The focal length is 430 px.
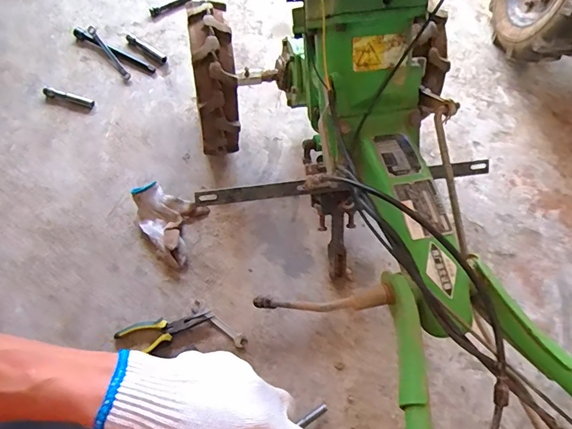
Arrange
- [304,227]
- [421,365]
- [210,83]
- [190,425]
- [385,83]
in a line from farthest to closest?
[304,227], [210,83], [385,83], [421,365], [190,425]

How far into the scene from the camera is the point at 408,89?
2.066 feet

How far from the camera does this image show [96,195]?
0.970 metres

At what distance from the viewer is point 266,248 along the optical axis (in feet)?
3.094

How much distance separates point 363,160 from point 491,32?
35.90 inches

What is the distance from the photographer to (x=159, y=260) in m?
0.888

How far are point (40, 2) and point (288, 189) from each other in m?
0.963

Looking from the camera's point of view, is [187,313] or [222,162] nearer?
[187,313]

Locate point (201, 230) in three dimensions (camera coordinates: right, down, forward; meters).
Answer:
(-0.188, 0.036, 0.935)

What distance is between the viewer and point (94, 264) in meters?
0.884

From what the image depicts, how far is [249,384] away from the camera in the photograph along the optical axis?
1.054 feet

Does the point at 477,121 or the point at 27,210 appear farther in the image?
the point at 477,121

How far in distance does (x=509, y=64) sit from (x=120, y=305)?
1164 mm

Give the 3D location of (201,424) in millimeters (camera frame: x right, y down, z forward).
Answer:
(-59, 145, 291)

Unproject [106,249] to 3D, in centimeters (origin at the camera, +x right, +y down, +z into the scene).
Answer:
(-38.9, 7.6, 89.9)

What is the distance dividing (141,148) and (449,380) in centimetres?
85.1

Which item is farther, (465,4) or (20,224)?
(465,4)

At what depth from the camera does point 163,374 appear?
311 millimetres

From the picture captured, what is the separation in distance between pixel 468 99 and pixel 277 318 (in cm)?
77.4

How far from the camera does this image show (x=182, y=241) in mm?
898

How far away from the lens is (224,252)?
92.6 centimetres

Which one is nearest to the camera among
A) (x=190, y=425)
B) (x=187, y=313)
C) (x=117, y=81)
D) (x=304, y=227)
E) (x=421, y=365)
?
(x=190, y=425)

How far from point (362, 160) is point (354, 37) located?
0.533 ft
